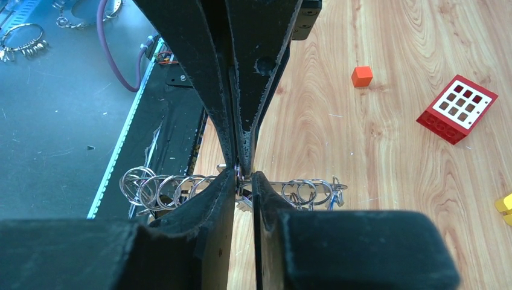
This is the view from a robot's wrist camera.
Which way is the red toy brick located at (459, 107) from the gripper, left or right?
right

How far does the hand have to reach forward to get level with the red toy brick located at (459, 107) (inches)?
8.1in

